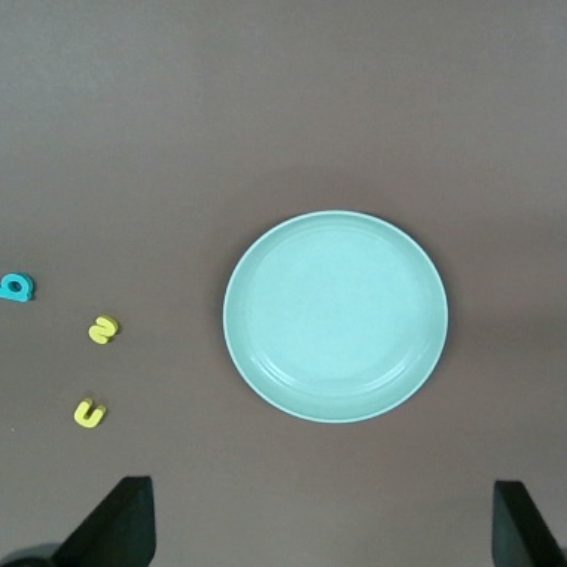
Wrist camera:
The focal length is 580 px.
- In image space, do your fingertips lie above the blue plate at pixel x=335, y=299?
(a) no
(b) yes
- a
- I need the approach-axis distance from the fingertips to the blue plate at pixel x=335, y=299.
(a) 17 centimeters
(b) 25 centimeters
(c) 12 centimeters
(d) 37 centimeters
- d
